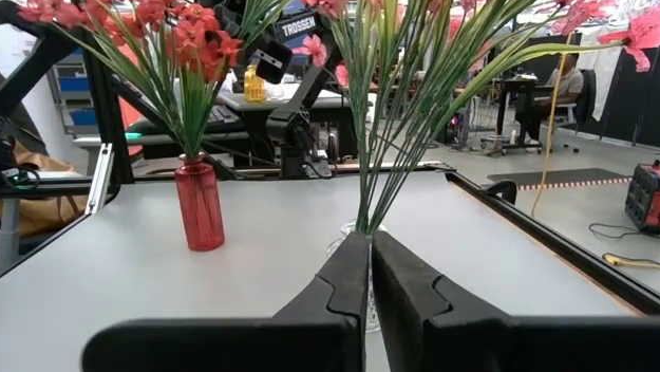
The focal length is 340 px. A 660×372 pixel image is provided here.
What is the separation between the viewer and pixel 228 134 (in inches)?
40.81

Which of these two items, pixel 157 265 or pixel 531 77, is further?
pixel 531 77

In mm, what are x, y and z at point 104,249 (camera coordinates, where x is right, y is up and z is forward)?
(-317, -90, 481)

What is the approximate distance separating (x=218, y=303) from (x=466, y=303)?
355 mm

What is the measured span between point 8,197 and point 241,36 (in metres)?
0.626

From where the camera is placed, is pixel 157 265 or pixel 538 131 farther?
pixel 538 131

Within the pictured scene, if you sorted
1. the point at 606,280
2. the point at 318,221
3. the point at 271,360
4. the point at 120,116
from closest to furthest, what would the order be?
the point at 271,360, the point at 606,280, the point at 318,221, the point at 120,116

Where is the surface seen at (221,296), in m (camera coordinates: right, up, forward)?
(-0.121, -0.122, 0.380)

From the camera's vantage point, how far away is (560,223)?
2854 mm

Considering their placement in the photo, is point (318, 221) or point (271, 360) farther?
point (318, 221)

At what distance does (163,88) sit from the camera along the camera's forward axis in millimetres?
423

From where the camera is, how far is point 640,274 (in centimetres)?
215.5

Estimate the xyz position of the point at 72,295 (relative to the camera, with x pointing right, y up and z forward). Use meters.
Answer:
(-0.290, -0.123, 0.385)

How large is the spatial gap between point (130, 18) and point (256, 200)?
1.187ft

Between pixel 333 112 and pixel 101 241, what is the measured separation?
656 mm

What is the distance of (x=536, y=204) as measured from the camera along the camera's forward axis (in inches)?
126.53

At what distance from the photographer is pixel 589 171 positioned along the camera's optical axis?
401.6 cm

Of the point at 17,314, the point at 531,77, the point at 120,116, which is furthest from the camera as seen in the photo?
the point at 531,77

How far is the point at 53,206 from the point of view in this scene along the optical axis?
1081 millimetres

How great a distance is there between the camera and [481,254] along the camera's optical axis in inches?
18.56

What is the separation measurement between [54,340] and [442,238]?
0.475 m

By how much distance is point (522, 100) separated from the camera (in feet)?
15.002

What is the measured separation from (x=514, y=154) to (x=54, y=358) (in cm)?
526.6
